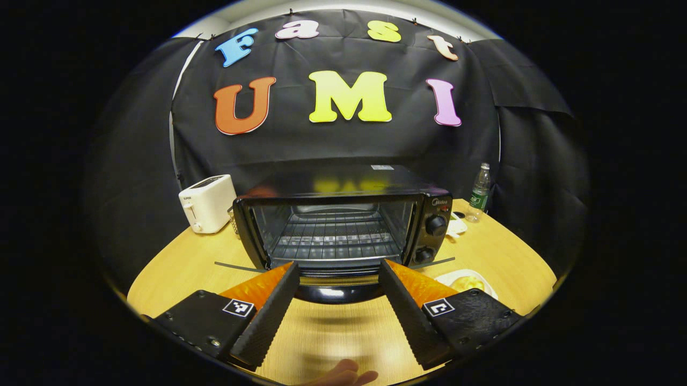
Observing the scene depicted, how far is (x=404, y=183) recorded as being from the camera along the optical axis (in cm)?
25.4

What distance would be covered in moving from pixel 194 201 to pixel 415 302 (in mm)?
519

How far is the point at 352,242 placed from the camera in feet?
1.089

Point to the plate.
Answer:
(489, 287)

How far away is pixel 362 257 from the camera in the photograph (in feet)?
0.956

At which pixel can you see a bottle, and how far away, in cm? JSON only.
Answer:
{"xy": [479, 193], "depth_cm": 38.5}

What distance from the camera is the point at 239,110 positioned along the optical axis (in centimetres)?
52.9

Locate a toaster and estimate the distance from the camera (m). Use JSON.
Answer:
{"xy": [206, 203], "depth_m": 0.371}

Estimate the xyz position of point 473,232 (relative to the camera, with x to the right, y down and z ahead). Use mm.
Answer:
(373, 112, 369)

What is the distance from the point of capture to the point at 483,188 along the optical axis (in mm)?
374

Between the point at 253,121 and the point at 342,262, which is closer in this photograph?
the point at 342,262

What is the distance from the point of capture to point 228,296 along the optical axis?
0.073 m

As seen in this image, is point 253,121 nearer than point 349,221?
No

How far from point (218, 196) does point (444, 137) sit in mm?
910

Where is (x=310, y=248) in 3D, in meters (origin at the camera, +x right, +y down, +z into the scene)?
(-0.059, 0.112, 0.314)

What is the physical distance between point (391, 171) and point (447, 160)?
53.3 cm

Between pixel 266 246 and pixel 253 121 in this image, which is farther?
pixel 253 121

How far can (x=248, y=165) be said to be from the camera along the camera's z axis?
2.023 ft

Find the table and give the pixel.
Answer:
(177,268)

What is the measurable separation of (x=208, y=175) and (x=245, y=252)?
53.1 centimetres

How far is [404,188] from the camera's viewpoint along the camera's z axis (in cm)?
23.1

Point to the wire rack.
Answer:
(335, 236)
